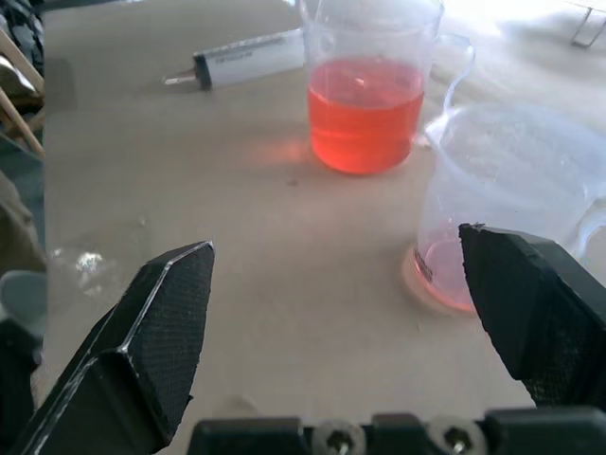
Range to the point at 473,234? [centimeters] Looks like 9.5cm.
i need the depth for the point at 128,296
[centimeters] Roughly 6.9cm.
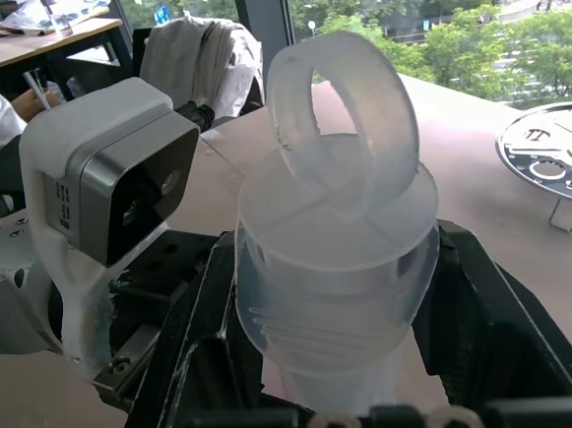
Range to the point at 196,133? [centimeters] Looks like 13.0cm.
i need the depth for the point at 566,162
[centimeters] Roughly 39.5cm.
